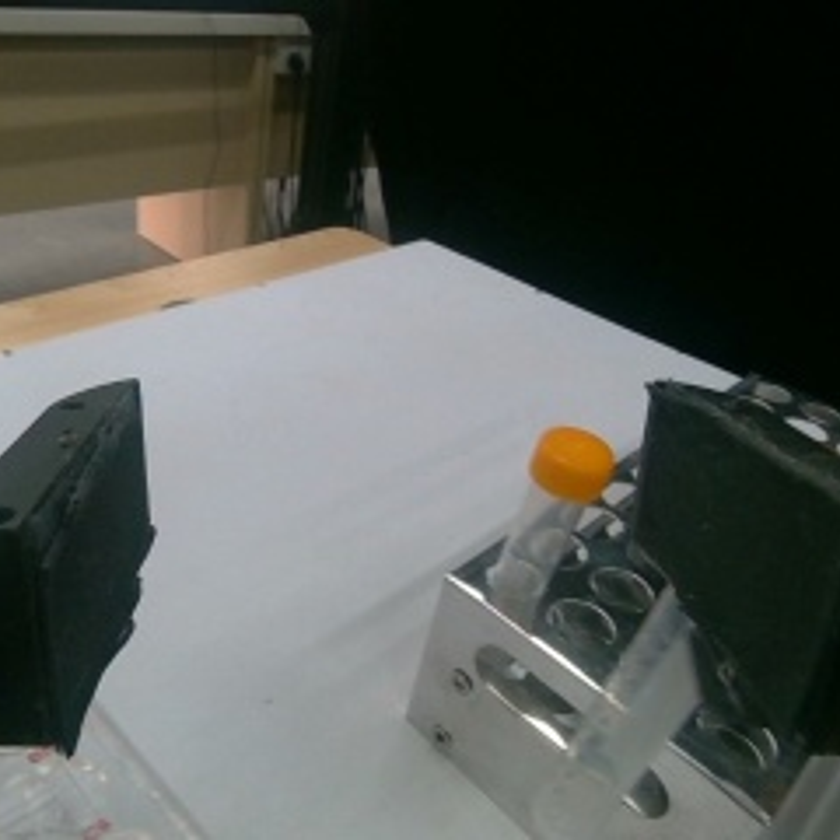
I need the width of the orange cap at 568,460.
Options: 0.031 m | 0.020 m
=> 0.020 m
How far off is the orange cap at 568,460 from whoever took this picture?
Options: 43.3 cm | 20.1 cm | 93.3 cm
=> 20.1 cm
